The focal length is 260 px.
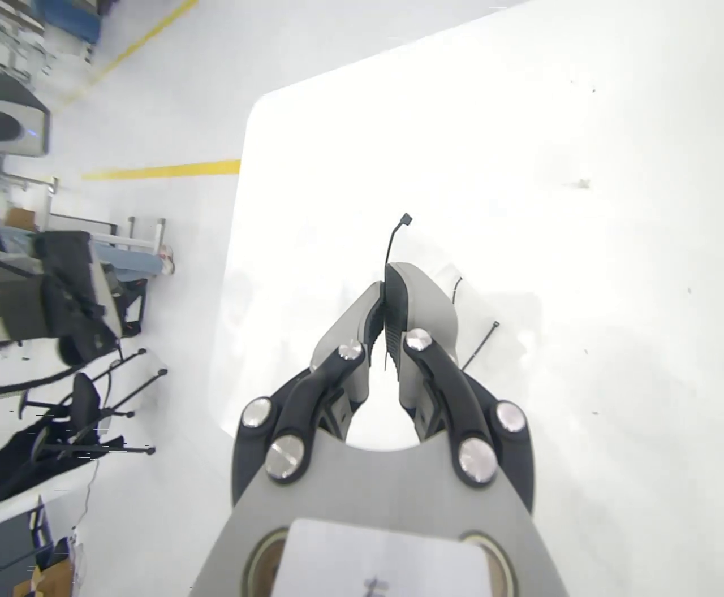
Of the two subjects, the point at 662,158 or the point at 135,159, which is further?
the point at 135,159

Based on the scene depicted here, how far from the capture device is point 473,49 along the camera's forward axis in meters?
0.260

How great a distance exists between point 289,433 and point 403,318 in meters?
0.053

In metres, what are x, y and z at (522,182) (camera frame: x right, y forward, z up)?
(0.129, 0.234, 0.090)

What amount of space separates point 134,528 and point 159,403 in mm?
988

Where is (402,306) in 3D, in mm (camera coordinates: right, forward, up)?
(7, 101, -11)

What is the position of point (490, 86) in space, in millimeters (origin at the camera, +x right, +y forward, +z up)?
(106, 252, 193)

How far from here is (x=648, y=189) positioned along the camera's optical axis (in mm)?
191

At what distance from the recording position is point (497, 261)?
240 millimetres

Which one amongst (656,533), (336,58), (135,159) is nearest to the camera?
(656,533)

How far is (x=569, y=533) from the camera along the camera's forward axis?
0.650 feet

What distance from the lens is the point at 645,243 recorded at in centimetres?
19.0

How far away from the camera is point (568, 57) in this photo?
0.220 m

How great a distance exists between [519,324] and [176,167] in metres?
2.815

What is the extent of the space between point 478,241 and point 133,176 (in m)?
3.548

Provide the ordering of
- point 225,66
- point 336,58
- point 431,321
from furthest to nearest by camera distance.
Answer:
point 225,66 > point 336,58 > point 431,321

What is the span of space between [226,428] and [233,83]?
7.521ft

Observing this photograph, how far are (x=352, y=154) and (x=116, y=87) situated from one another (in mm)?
4708

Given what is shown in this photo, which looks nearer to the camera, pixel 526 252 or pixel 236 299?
pixel 526 252

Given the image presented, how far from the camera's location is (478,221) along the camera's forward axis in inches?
9.87

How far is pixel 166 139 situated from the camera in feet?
7.341

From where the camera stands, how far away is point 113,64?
3116 mm

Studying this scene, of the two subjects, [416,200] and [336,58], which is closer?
[416,200]
